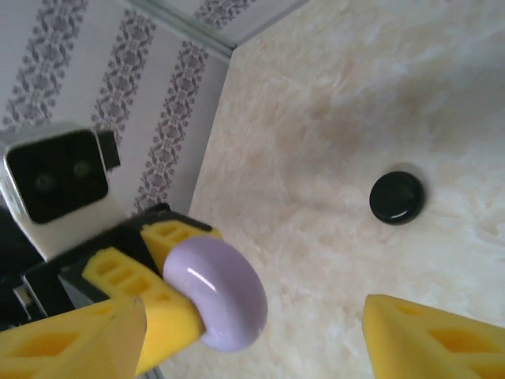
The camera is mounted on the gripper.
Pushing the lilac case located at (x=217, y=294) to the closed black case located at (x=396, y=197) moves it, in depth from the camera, farther
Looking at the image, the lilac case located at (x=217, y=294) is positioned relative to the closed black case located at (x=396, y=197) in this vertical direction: down.
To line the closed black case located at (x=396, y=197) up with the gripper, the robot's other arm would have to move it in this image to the left.
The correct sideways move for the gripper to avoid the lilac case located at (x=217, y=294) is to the right.
